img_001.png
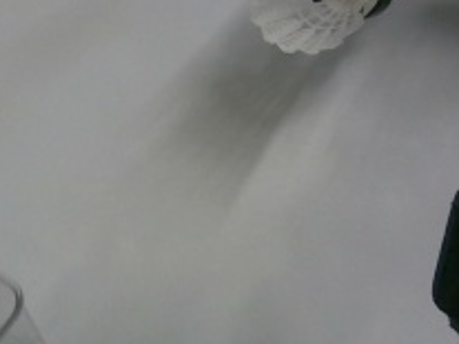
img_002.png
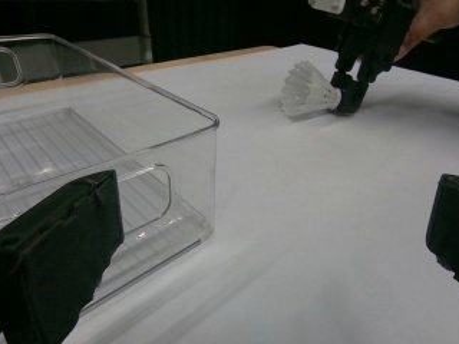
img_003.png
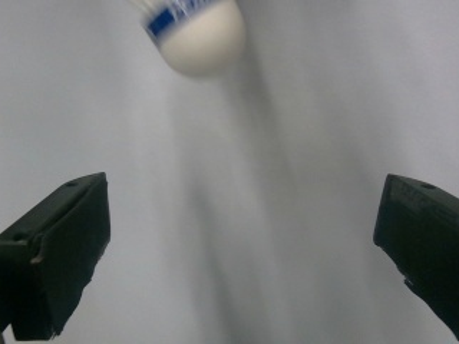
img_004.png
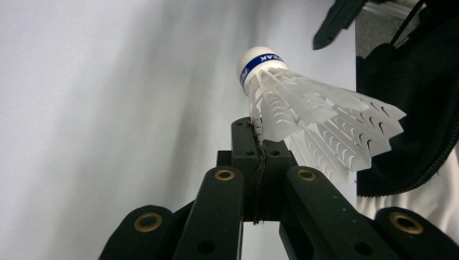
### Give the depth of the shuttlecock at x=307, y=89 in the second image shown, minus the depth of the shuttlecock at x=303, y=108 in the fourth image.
10.6 inches

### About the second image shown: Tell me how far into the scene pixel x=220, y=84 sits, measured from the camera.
17.8 inches

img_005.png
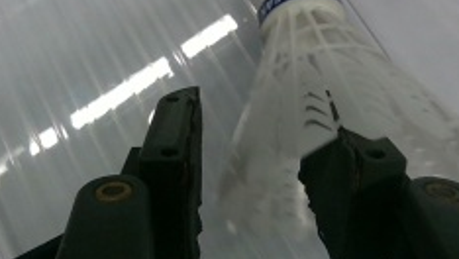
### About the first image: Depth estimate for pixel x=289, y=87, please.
14.6 inches

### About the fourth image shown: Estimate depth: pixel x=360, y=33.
47.1 inches

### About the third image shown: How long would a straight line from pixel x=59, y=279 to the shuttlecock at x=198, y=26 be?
2.7 inches

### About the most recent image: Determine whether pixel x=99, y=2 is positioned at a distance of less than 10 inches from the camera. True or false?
true

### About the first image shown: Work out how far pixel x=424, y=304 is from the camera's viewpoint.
10.2 inches

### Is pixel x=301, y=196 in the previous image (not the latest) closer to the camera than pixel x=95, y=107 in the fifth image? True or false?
true

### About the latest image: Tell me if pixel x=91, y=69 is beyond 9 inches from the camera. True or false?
false

